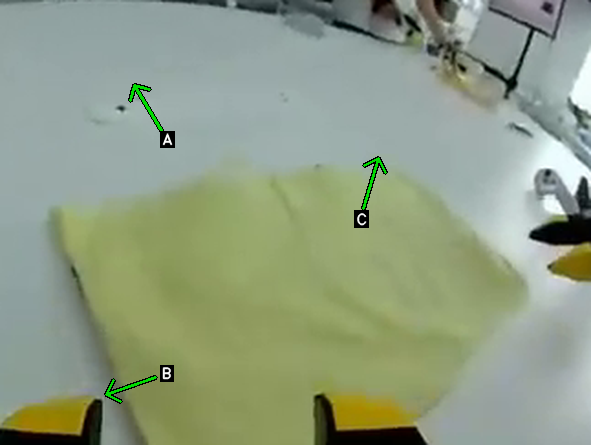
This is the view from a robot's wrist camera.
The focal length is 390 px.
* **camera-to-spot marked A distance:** 39.5 cm
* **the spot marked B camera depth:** 15.1 cm
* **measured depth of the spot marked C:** 45.5 cm
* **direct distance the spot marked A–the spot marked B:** 35.5 cm
